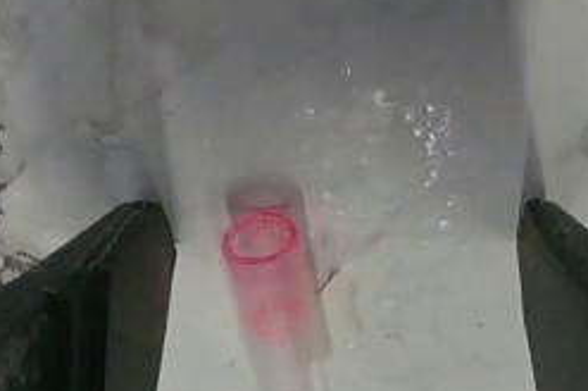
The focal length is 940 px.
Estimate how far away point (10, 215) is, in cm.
15.2
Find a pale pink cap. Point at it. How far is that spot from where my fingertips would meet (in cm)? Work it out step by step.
Where the fingertips would meet: pixel (342, 229), depth ≈ 14.9 cm
Pale pink cap: pixel (277, 303), depth ≈ 16.3 cm
Ahead = object depth - fingertip depth = 16.3 - 14.9 = 1.4 cm
Right of the fingertips ≈ -1.2 cm
Down from the fingertips ≈ 1.5 cm
Distance = √(ahead² + right² + down²) = √(1.4² + (-1.2)² + 1.5²) = 2.4 cm
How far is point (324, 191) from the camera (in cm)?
14.8
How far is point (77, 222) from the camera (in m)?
0.152
